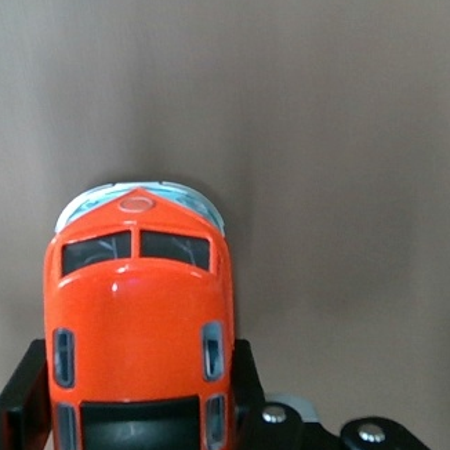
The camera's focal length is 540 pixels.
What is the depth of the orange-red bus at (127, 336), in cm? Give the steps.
Actual span ≈ 4.4 cm
Edges: (46, 336), (233, 336)
Apparent span = 233 − 46 = 187 px
Distance from the camera = focal length × actual span / apparent span = 540 × 4.4 / 187 = 12.7 cm
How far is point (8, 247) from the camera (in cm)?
17.0
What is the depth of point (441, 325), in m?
0.177
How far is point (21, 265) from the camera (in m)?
0.171
